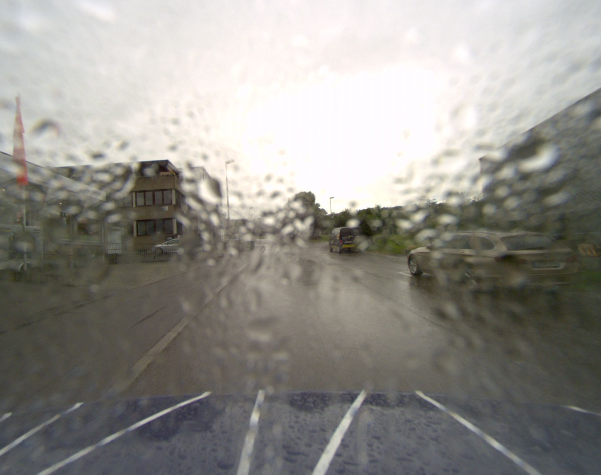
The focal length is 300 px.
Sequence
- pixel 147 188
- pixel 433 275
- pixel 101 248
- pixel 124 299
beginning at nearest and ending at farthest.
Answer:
pixel 124 299 → pixel 433 275 → pixel 101 248 → pixel 147 188

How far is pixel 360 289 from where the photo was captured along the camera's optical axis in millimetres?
8954

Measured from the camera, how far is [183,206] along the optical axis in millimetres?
34728

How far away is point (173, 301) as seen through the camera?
25.4ft

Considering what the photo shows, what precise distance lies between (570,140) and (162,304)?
26648 mm

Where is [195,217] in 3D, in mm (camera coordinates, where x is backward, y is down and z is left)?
(-39146, -2706, 14388)

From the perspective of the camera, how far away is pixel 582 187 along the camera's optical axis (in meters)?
21.6

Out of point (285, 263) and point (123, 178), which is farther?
point (123, 178)

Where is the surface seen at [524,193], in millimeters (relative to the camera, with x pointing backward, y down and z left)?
(-27197, -3577, -17674)

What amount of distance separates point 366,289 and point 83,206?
64.6 ft

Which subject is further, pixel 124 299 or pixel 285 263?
pixel 285 263

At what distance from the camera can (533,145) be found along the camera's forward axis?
2566 centimetres

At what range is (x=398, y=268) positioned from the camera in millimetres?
13525

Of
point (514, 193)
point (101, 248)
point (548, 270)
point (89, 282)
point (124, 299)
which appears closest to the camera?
point (548, 270)

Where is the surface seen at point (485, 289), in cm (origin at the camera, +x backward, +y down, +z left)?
(-763, 119, -416)

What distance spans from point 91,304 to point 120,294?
58.5 inches

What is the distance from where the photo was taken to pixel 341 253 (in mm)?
22316

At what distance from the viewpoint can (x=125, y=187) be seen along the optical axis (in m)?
31.0

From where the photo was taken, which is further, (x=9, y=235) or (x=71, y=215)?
(x=71, y=215)

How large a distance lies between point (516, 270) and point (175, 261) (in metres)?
18.3

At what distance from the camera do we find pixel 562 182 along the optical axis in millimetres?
23179

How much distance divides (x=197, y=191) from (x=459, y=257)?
1543 inches

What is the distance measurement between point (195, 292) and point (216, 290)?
26.6 inches
